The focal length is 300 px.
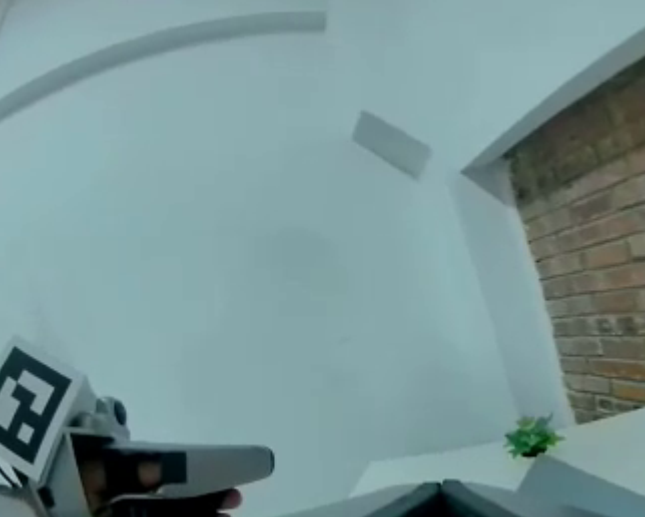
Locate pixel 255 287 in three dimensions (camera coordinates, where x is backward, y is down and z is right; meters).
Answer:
(-0.824, 0.071, -0.174)

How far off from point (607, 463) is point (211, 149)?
46.40 inches

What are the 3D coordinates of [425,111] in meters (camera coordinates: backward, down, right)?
(-0.857, -0.448, 0.274)

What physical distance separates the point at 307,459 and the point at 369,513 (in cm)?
78.2

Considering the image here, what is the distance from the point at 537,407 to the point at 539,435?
42.0cm

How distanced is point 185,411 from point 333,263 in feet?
1.785

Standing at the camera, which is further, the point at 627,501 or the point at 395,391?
the point at 395,391

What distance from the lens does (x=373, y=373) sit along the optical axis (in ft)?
2.540

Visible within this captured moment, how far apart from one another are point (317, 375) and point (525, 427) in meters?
0.531

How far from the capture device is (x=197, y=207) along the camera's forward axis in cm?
87.2

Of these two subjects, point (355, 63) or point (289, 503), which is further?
point (355, 63)

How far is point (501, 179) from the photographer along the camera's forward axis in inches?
31.07

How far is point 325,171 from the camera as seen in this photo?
3.013ft

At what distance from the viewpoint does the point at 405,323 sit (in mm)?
815

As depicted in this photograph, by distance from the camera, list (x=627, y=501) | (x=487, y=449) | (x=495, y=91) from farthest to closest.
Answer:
(x=495, y=91), (x=487, y=449), (x=627, y=501)

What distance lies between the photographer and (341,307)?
2.690ft

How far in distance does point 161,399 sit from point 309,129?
837mm

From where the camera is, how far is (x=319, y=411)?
747mm

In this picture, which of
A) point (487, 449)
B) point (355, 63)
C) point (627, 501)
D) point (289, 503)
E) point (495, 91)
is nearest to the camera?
point (627, 501)

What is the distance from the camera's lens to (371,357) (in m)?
0.786

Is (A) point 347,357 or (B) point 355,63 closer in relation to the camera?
(A) point 347,357

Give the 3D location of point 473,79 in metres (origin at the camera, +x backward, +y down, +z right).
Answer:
(-0.651, -0.456, 0.324)

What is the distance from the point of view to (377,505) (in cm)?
7.5
